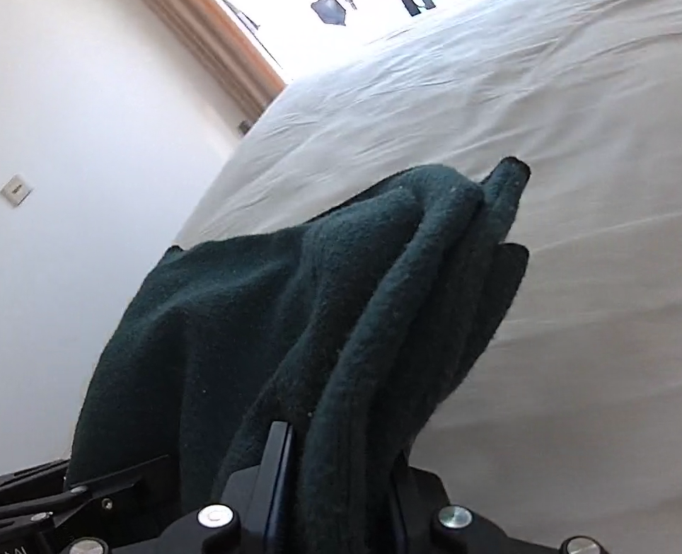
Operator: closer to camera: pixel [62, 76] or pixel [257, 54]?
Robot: The nearer one is pixel [62, 76].
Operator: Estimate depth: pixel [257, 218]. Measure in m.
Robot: Around 0.67 m.
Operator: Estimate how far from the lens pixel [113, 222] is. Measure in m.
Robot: Around 1.52 m.
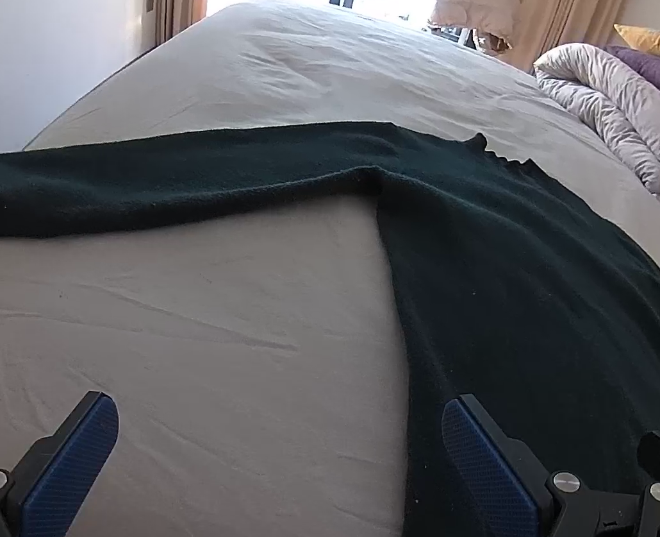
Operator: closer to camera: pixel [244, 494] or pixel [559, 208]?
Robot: The nearer one is pixel [244, 494].
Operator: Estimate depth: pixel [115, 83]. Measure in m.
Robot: Around 0.42 m.
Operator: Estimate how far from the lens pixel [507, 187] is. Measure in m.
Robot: Around 0.45 m.
